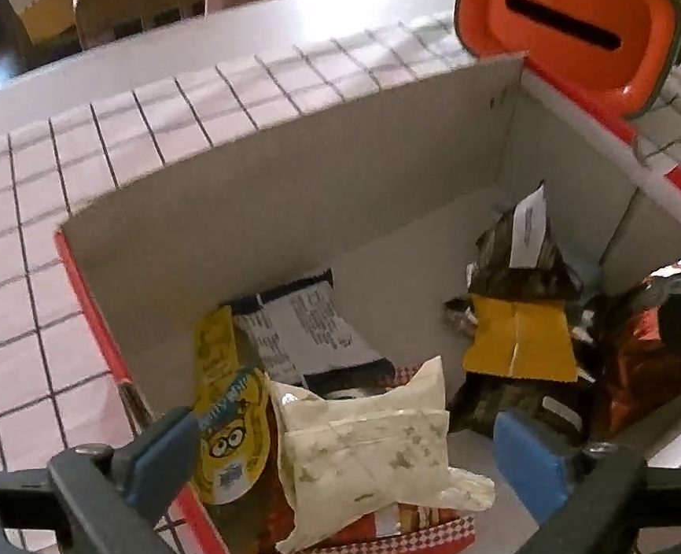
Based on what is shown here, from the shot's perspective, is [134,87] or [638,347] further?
[134,87]

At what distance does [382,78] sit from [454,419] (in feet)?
1.054

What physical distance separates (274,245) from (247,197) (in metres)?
0.041

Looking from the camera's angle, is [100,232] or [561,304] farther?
[561,304]

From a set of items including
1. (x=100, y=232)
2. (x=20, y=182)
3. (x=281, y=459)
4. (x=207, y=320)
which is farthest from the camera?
(x=20, y=182)

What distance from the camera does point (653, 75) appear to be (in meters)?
0.395

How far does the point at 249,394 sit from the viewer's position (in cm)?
26.3

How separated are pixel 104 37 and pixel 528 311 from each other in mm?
625

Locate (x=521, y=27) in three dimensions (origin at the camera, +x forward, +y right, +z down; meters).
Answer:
(0.442, 0.150, -0.207)

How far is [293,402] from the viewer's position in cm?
22.4

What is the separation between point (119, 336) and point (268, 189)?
0.354ft

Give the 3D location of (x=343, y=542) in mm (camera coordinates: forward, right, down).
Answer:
(220, 1, 106)

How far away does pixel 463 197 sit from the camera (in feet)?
1.273

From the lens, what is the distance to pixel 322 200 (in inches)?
12.41

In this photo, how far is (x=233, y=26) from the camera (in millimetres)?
546

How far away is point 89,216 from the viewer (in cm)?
23.6

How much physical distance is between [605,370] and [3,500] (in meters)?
0.261

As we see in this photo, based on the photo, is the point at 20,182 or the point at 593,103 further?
the point at 20,182

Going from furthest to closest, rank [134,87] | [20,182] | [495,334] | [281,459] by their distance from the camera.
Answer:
[134,87], [20,182], [495,334], [281,459]

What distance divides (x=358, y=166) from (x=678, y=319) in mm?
212

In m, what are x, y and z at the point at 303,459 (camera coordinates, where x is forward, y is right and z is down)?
(0.206, -0.013, 0.066)

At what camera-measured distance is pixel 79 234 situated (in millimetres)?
238

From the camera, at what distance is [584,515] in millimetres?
73
